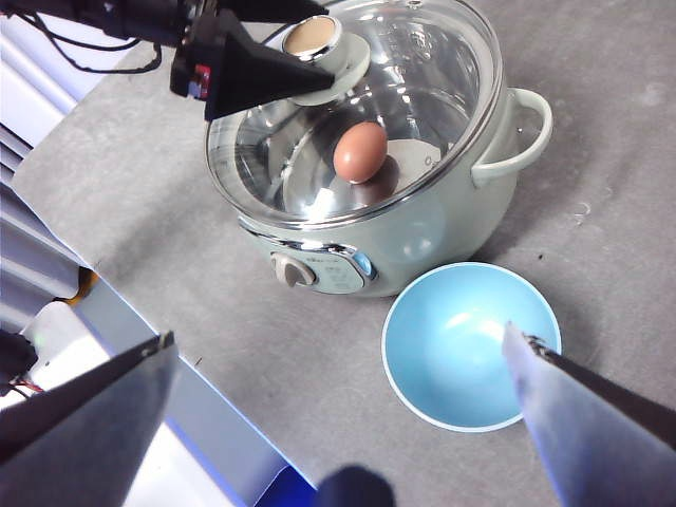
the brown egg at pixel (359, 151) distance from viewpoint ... 403 mm.
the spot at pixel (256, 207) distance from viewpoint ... 356 mm.
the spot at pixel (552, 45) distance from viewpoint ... 498 mm.
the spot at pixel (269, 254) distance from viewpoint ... 375 mm.
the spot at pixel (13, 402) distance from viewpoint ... 523 mm.
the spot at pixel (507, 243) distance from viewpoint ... 413 mm.
